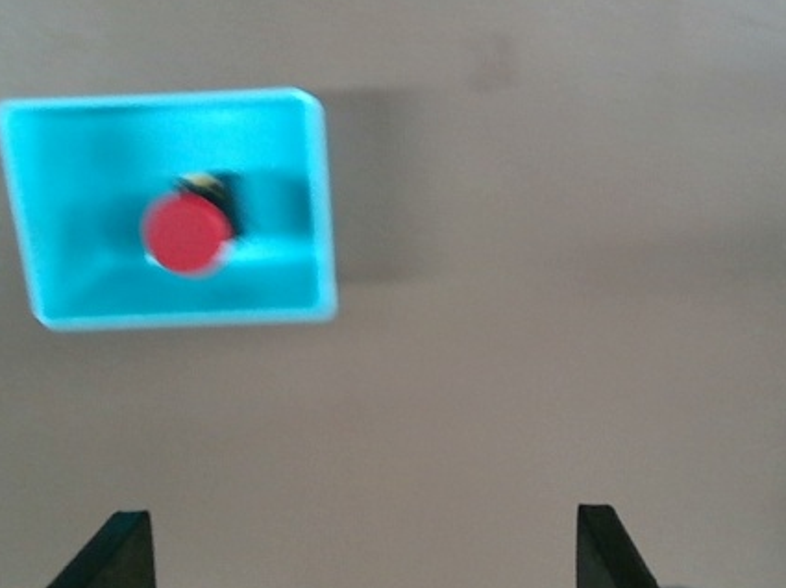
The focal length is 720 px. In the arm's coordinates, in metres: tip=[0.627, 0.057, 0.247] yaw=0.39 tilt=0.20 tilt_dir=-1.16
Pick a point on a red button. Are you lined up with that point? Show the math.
Red button: pixel (184, 228)
Going straight down, the gripper lands at: (393, 234)
Offset right in the picture ≈ -0.094 m
Offset up in the picture ≈ 0.026 m
Picture right, in the arm's axes = (cos(yaw), sin(yaw)) = (cos(0.39), sin(0.39)) = (0.925, 0.380)
Picture up, in the arm's axes = (-sin(yaw), cos(yaw)) = (-0.380, 0.925)
Move = offset right · picture right + offset up · picture up = -0.094 · (0.925, 0.380) + 0.026 · (-0.380, 0.925) = (-0.097, -0.012) m
Target = tip + move = (0.627, 0.057) + (-0.097, -0.012) = (0.530, 0.045) m
Length of the move = √((-0.097)² + (-0.012)²) = 0.098 m
Lined up (within 0.02 m)? 0.098 ≥ 0.02, so no
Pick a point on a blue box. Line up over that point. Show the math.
Blue box: pixel (85, 161)
Going straight down, the gripper lands at: (393, 234)
Offset right in the picture ≈ -0.165 m
Offset up in the picture ≈ 0.047 m
Picture right, in the arm's axes = (cos(yaw), sin(yaw)) = (cos(0.39), sin(0.39)) = (0.925, 0.380)
Picture up, in the arm's axes = (-sin(yaw), cos(yaw)) = (-0.380, 0.925)
Move = offset right · picture right + offset up · picture up = -0.165 · (0.925, 0.380) + 0.047 · (-0.380, 0.925) = (-0.170, -0.019) m
Target = tip + move = (0.627, 0.057) + (-0.170, -0.019) = (0.457, 0.038) m
Length of the move = √((-0.170)² + (-0.019)²) = 0.171 m
Lined up to begin with (within 0.02 m)? 0.171 ≥ 0.02, so no
